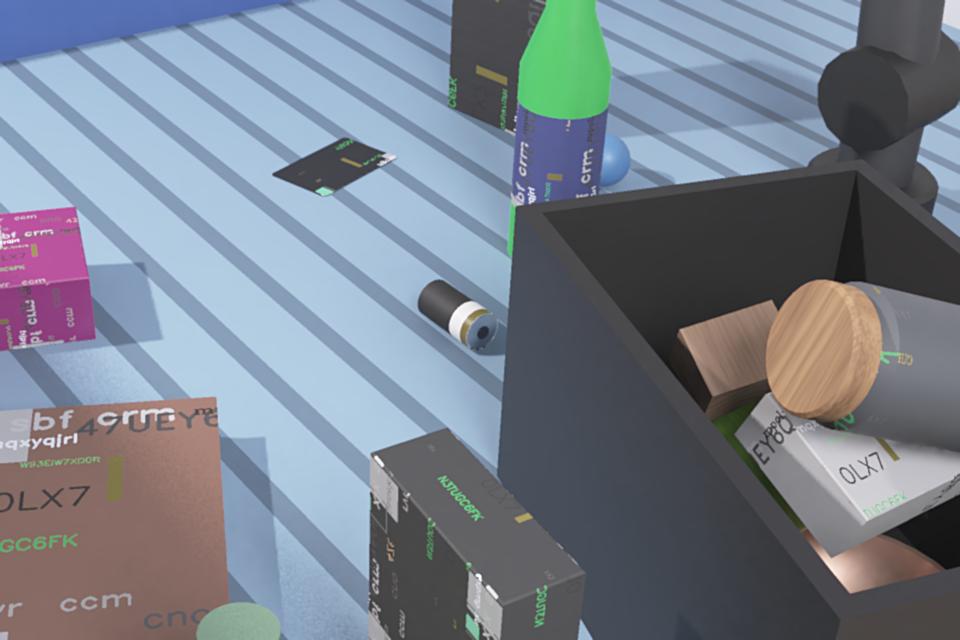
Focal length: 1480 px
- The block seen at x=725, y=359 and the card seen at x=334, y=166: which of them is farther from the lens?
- The card
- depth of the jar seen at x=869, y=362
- Around 58.4 cm
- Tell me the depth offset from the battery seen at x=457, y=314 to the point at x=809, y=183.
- Around -14.3 cm
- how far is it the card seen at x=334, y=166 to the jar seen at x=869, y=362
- Around 61.5 cm
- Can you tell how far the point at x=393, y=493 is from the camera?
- Around 56.3 cm
